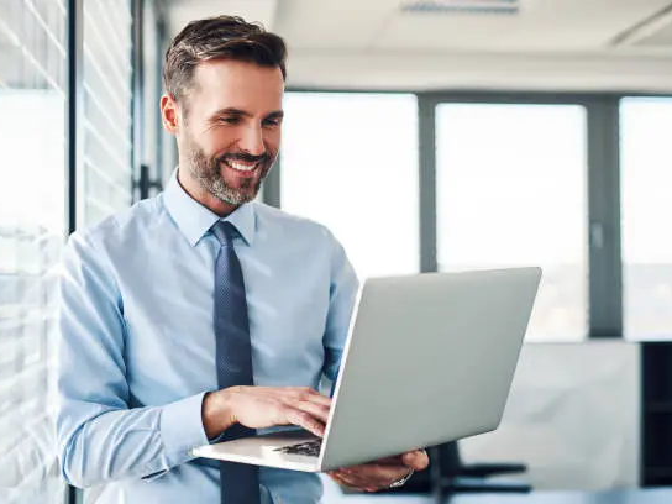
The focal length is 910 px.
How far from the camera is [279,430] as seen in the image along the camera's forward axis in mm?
1151

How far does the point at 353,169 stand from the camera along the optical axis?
4.61 metres

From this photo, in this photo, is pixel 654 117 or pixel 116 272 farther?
pixel 654 117

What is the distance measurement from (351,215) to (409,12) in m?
1.22

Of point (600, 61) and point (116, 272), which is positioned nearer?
point (116, 272)

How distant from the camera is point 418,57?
4435mm

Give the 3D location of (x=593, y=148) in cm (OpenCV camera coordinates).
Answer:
(134, -54, 475)

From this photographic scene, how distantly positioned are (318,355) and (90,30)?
0.79 metres

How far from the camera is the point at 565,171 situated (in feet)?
15.6

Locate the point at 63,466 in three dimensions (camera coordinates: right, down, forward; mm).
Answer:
(-305, 240, 1025)

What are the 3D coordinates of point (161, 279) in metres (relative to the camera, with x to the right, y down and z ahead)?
(-0.21, 0.03, 1.11)

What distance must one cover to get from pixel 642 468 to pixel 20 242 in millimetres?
4147

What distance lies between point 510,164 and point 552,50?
2.05ft

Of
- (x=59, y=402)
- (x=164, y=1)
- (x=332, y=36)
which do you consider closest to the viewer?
(x=59, y=402)

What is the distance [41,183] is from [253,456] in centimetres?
51

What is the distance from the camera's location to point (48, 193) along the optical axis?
1.23 meters

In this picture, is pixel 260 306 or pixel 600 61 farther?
pixel 600 61

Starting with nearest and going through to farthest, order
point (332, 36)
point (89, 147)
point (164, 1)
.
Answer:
point (89, 147) → point (164, 1) → point (332, 36)

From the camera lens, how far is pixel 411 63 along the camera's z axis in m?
4.44

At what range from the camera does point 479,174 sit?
4715mm

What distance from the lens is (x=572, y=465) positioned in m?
4.50

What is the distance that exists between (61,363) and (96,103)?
77 cm

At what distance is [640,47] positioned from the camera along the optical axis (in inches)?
171
